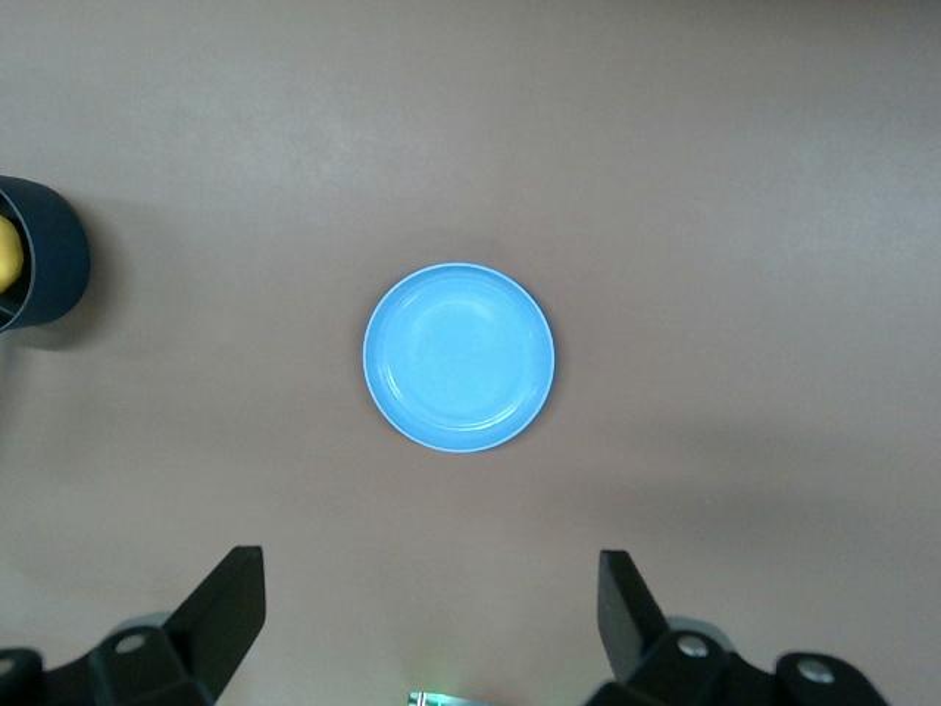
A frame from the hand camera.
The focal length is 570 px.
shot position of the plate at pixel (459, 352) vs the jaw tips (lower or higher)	higher
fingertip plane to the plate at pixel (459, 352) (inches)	17.6
